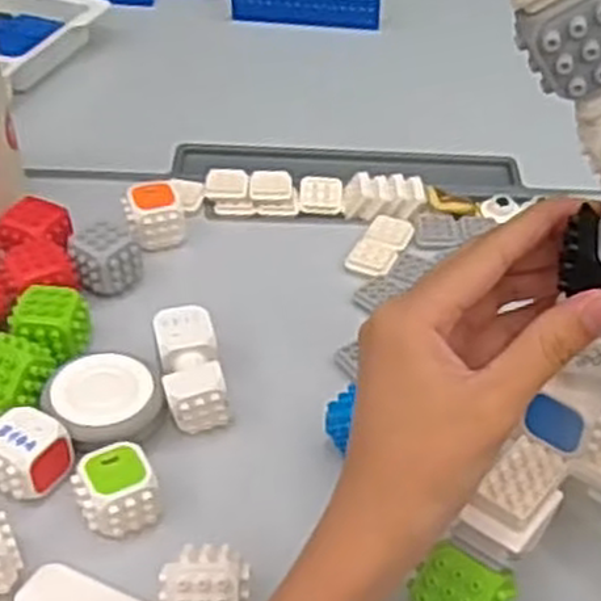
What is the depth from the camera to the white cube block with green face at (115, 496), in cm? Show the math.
Edges: (101, 447), (131, 536)
Actual span parallel to the image plane ≈ 4.3 cm
Span in the image = √((131 − 101)² + (536 − 447)²) = 94 px
Focal length ≈ 970 px
Distance from the camera = focal length × actual span / span in the image = 970 × 4.3 / 94 = 44.4 cm
